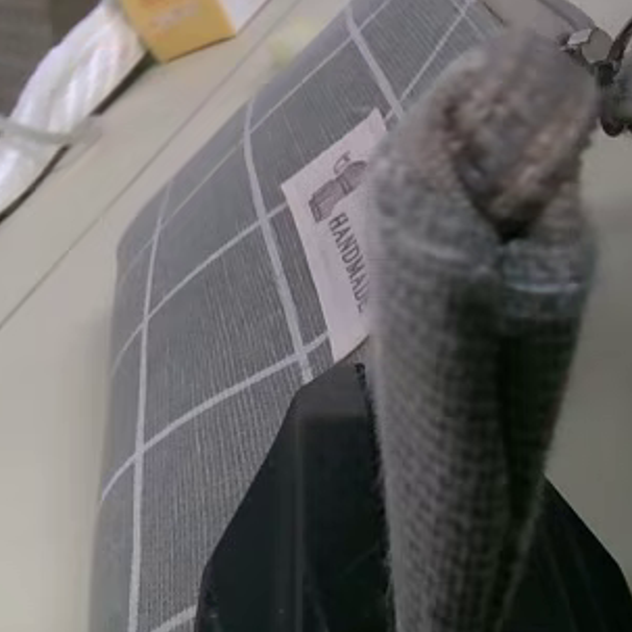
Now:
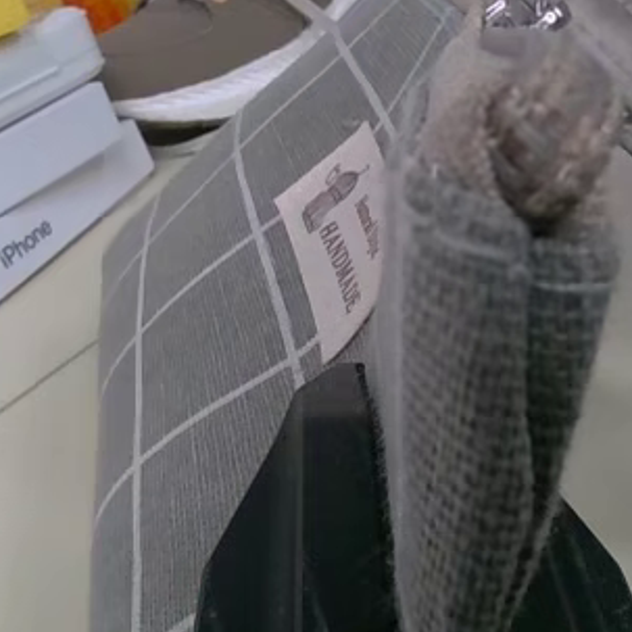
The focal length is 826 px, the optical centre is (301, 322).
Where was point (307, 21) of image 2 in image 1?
out of view
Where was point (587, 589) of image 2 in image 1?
on the gripper
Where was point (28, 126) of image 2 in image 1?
out of view
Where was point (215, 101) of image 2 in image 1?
out of view
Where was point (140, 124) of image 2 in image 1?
out of view
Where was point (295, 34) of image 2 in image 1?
out of view
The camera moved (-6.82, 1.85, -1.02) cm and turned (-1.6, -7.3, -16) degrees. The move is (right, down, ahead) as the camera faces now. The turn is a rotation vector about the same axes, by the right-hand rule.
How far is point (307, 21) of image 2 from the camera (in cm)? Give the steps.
Same point in image 1: out of view, so can't triangulate
Depth by eye ≈ 40.6 cm
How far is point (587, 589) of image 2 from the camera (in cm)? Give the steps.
Same point in image 1: it moves with the camera, so can't triangulate
Depth by eye ≈ 6.3 cm
